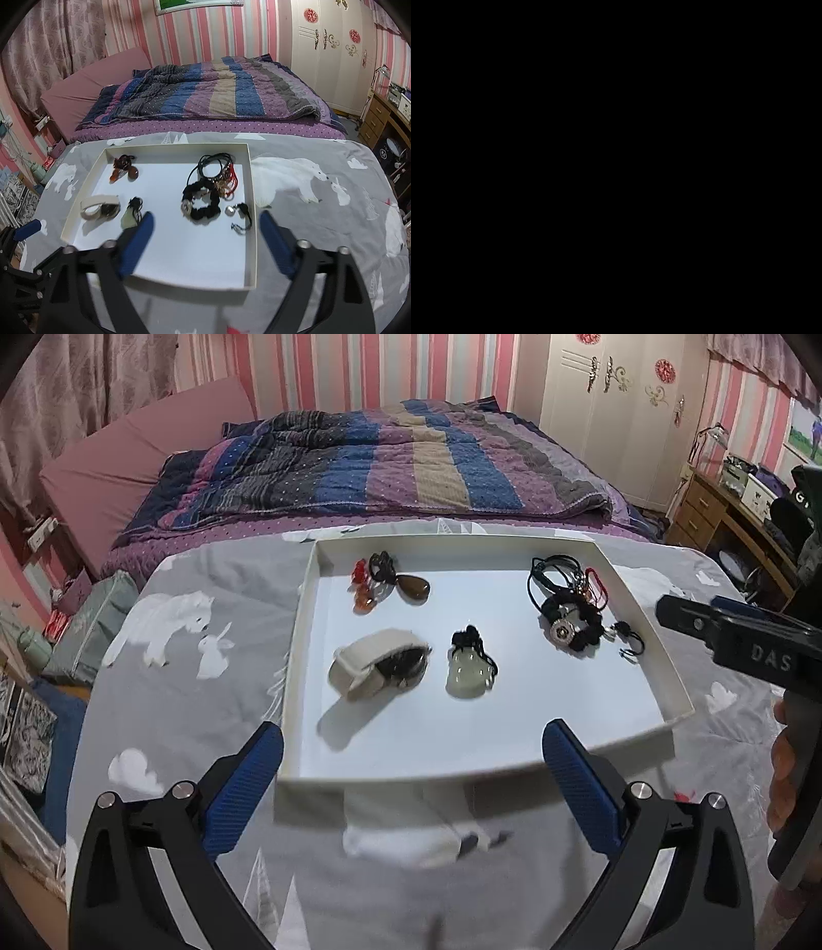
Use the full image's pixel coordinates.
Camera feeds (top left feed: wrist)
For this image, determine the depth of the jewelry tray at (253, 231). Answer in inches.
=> 7.5 inches
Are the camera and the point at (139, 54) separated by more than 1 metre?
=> Yes
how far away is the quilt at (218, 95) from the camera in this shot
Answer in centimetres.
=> 98.5 centimetres
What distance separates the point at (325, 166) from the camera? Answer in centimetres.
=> 26.5 centimetres
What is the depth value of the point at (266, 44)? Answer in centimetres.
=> 176.9 centimetres
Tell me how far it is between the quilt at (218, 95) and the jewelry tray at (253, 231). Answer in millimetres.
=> 982 millimetres
